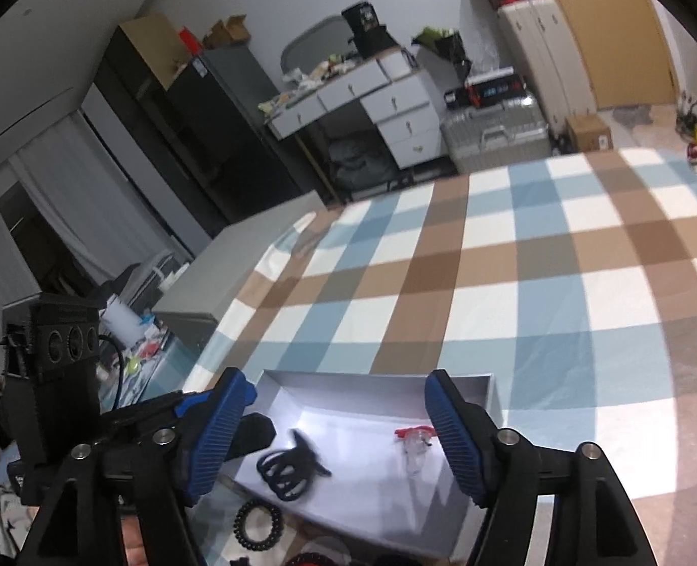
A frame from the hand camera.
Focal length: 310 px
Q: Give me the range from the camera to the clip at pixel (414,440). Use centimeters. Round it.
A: 19
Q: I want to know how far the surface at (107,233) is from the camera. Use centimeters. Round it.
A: 246
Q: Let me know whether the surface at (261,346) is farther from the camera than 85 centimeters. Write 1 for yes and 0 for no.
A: 0
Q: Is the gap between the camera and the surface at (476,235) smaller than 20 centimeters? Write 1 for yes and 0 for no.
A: 0
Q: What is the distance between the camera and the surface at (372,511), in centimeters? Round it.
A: 17
